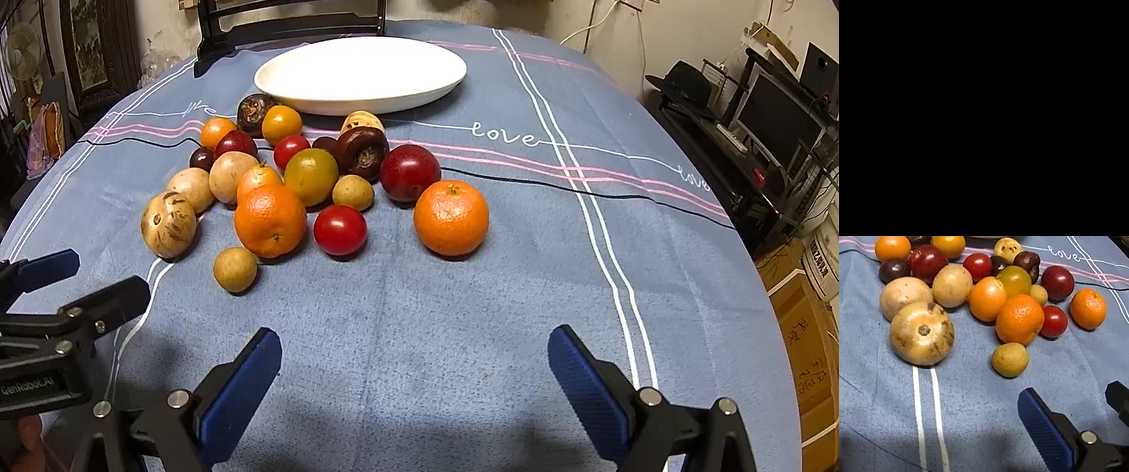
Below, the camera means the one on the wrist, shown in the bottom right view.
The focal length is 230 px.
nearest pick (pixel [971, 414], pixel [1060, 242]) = Pixel [971, 414]
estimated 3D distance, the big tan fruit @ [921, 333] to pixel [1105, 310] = 20.6 centimeters
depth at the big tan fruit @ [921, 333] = 14.6 centimeters
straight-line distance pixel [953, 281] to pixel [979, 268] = 5.4 centimeters
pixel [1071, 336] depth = 23.1 centimeters
